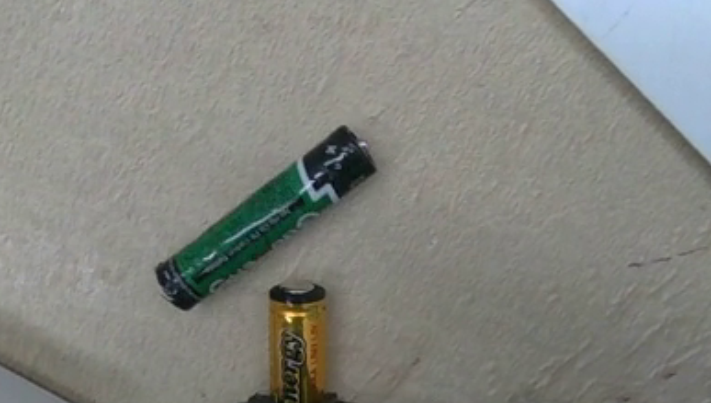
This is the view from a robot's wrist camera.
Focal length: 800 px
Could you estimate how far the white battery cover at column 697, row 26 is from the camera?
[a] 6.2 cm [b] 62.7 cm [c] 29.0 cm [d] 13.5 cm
d
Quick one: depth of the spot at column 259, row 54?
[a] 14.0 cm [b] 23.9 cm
a
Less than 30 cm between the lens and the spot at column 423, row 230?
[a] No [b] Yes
b
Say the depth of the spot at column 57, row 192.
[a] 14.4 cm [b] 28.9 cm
a
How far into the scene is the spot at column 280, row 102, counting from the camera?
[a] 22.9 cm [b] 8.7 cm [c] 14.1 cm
c
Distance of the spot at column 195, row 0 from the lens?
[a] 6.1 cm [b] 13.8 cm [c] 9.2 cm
b
